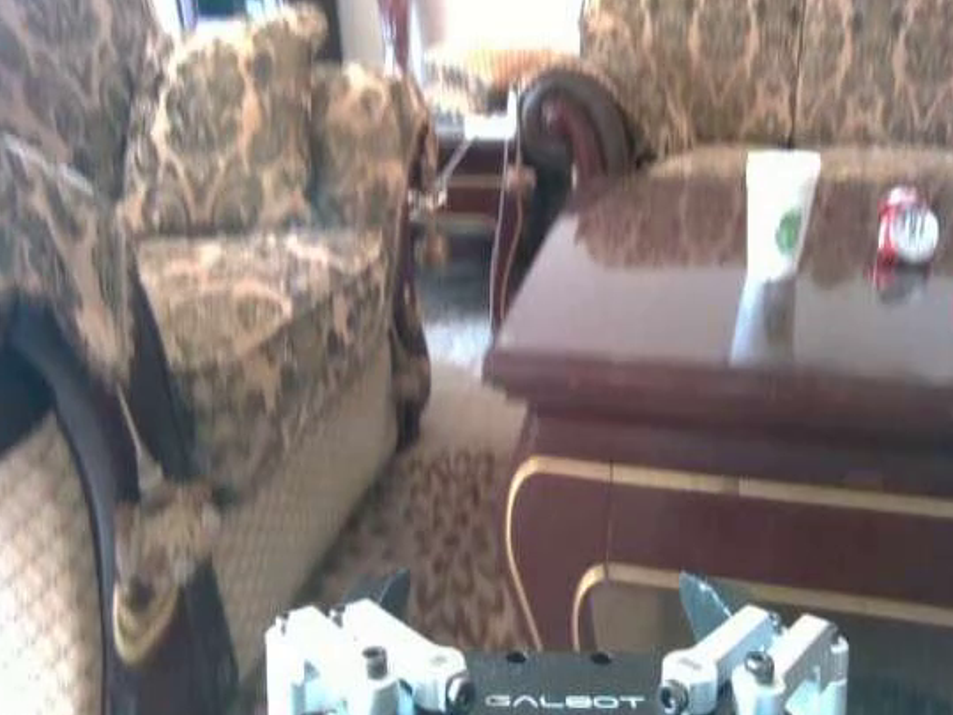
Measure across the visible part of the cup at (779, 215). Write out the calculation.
Actual size ≈ 6.2 cm
Endpoints: (747, 215), (808, 215)
Size in the image = 808 − 747 = 61 px
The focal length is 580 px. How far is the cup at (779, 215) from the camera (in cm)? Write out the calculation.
Depth = focal length × actual size ÷ size in the image = 580 × 6.2 ÷ 61 = 59.0 cm
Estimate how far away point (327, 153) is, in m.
1.194
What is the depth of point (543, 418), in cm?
54.4
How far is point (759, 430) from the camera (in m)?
0.487
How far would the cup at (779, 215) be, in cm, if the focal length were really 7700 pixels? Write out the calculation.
Depth = focal length × actual size ÷ size in the image = 7700 × 6.2 ÷ 61 = 782.6 cm
